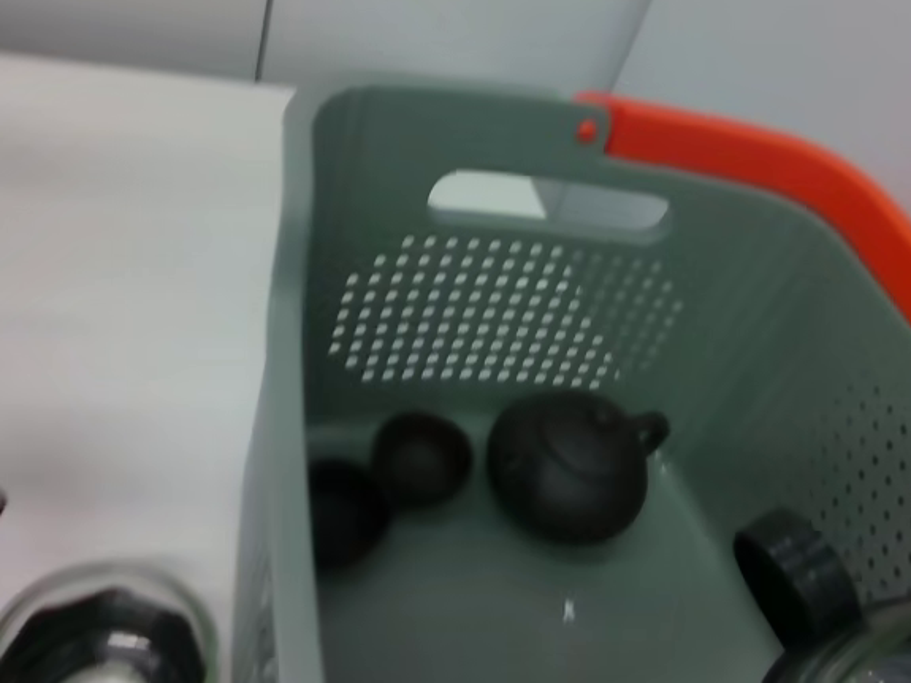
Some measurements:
measured depth of the black teapot	444 mm.
the black teapot real width	76 mm.
